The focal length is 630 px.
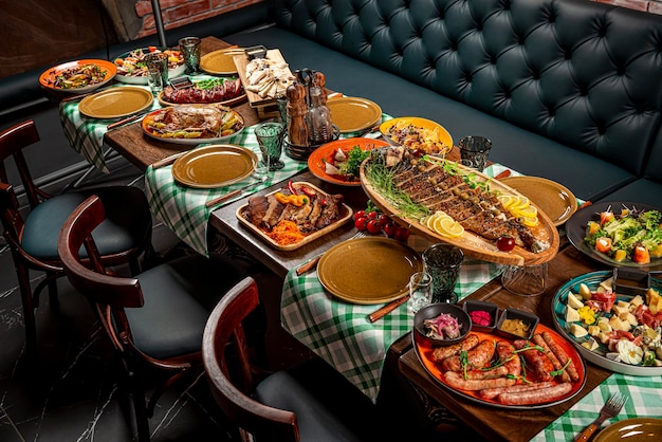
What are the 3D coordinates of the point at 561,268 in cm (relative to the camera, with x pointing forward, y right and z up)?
(173, 64, -13)

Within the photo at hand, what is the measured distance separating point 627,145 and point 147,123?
1968 mm

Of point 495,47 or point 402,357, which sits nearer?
point 402,357

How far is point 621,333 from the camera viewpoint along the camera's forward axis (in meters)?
1.45

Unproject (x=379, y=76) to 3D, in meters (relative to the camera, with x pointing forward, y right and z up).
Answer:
(3.48, 0.27, 0.80)

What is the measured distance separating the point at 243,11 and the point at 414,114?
169cm

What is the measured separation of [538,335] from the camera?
1458 millimetres

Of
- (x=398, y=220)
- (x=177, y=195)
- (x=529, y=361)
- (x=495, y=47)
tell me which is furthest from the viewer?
(x=495, y=47)

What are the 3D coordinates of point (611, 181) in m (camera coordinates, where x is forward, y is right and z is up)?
(2.57, 1.15, 0.16)

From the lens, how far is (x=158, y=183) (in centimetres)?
217

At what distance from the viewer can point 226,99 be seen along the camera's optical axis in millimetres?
2672

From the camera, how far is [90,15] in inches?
153

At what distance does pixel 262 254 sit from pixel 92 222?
563 millimetres

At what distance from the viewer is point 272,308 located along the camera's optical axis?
2.81 m

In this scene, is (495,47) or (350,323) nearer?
(350,323)

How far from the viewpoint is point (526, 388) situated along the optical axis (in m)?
1.34

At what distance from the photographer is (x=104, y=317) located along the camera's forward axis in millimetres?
1851

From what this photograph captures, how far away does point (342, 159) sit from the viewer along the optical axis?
212 centimetres

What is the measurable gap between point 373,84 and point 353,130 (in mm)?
1088

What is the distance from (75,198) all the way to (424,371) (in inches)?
71.7

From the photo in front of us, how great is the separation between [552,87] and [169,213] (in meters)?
1.78

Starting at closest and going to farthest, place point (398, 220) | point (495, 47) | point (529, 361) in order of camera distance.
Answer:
point (529, 361), point (398, 220), point (495, 47)

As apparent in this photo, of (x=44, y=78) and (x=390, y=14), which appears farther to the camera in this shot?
(x=390, y=14)
